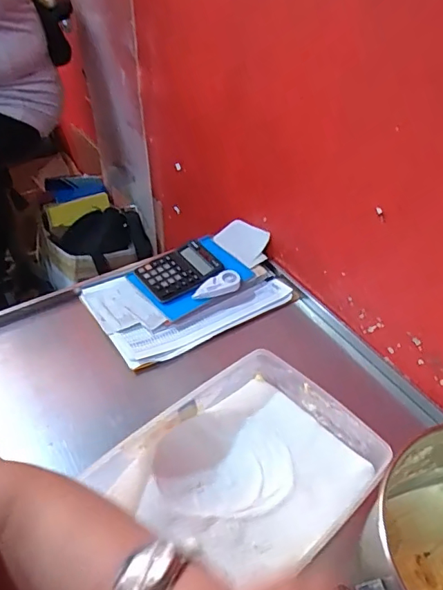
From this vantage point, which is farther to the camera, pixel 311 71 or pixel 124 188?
pixel 124 188

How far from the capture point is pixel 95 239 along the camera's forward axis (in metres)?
1.584

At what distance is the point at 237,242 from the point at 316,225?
0.601ft

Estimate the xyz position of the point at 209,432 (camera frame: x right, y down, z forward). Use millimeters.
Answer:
(-18, 198, 694)

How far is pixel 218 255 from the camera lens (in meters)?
0.955

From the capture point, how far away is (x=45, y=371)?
2.655 feet

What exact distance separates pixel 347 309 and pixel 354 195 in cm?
19.2

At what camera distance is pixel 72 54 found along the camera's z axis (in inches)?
54.06

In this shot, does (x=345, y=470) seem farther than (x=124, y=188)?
No

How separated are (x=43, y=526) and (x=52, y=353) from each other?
0.566m

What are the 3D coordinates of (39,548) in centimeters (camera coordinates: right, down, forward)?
(-11.0, 15.4, 29.0)

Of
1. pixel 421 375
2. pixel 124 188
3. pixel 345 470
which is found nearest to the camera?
pixel 345 470

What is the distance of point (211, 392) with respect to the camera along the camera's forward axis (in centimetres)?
69.5

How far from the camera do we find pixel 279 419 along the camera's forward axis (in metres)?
0.711

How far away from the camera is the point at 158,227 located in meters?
1.416

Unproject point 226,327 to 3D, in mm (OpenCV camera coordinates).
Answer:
(9, 59, 883)

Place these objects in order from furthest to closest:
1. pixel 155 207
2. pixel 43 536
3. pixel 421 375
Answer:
1. pixel 155 207
2. pixel 421 375
3. pixel 43 536

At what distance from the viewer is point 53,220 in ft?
5.000

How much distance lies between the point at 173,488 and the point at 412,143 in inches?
22.77

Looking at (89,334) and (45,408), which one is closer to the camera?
(45,408)

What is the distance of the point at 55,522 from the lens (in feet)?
0.996

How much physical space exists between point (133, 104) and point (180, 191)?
0.779 ft

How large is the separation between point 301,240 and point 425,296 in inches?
10.67
